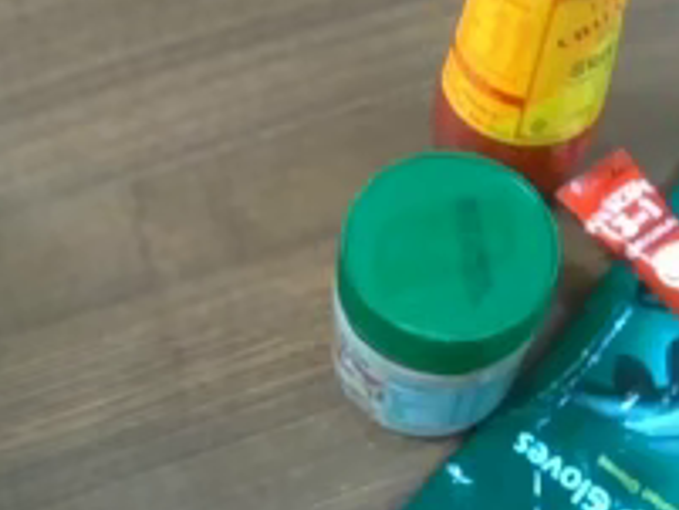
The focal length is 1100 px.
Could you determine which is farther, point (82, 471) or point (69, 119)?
point (69, 119)

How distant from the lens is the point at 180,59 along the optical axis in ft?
1.532

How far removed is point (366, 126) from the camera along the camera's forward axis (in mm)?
451

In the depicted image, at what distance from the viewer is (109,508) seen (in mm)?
371

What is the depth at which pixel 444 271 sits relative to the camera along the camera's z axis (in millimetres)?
324

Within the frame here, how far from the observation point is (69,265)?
0.417 m

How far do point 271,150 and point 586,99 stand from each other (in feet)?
0.428

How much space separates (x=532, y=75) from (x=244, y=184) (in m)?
0.128

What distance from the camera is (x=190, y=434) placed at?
0.385 m

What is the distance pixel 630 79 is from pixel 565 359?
0.140 metres

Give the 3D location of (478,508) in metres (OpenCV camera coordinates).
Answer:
(0.046, 0.084, 0.359)

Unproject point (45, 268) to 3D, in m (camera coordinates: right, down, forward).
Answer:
(-0.112, 0.005, 0.416)

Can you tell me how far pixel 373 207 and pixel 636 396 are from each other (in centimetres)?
12.2

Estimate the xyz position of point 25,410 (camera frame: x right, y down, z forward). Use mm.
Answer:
(-112, 56, 388)

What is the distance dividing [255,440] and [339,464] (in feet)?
0.101

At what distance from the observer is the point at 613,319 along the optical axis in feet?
1.300

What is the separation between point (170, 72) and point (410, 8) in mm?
108

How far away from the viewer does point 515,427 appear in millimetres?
377

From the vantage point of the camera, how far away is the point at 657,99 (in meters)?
0.461
